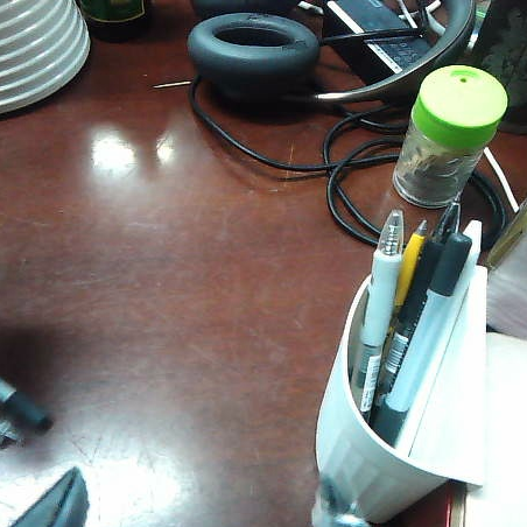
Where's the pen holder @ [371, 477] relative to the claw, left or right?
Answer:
Right
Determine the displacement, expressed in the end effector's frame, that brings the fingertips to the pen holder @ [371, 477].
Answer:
6 cm to the right, 10 cm down, 8 cm forward
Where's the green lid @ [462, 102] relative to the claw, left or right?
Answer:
Right
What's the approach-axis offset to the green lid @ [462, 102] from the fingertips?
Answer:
26 cm
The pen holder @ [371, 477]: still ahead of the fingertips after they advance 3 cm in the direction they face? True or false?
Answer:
True
